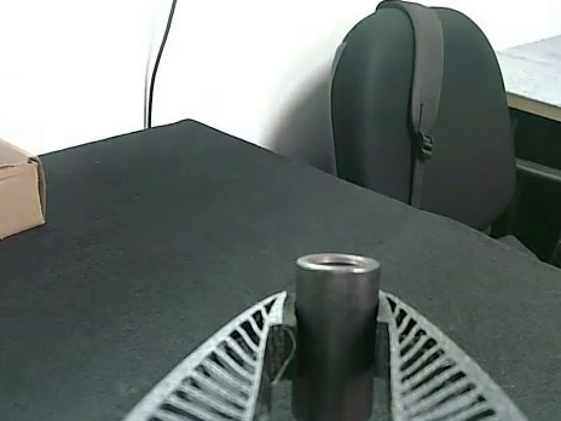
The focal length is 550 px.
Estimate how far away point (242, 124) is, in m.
0.777
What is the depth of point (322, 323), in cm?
12.8
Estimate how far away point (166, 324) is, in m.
0.328
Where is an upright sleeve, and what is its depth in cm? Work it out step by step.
Location: (335, 351)
Edges: (299, 340), (375, 341)
Size in the image = sqrt((375 - 299)^2 + (341 - 340)^2) = 76 px
Real size ≈ 1.8 cm
Depth = focal length * real size / size in the image = 550 * 1.8 / 76 = 13.0 cm
